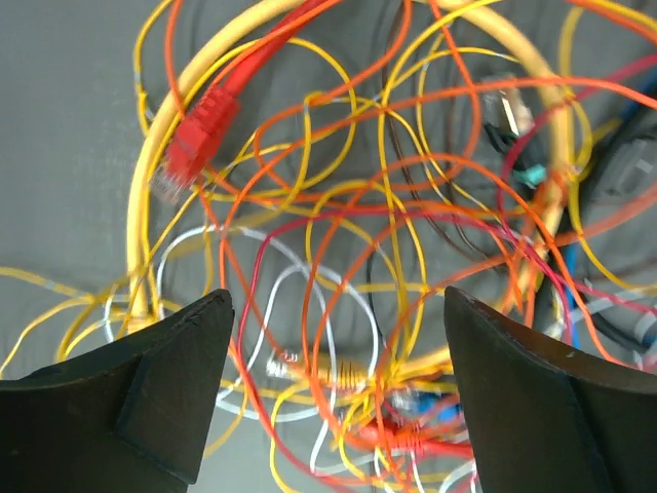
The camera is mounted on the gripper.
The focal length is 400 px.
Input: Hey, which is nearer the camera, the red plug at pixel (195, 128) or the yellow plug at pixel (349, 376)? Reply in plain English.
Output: Comparing how far the red plug at pixel (195, 128) and the yellow plug at pixel (349, 376) are from the camera, the nearer is the red plug.
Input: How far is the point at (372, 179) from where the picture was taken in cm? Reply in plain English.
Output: The estimated depth of the point at (372, 179) from the camera is 16.0 centimetres.
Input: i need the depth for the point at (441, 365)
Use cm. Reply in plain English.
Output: The point at (441, 365) has a depth from the camera of 18.0 centimetres.
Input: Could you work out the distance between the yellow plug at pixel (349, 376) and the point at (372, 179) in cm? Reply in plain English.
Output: Taking depth into account, the yellow plug at pixel (349, 376) and the point at (372, 179) are 9.2 centimetres apart.
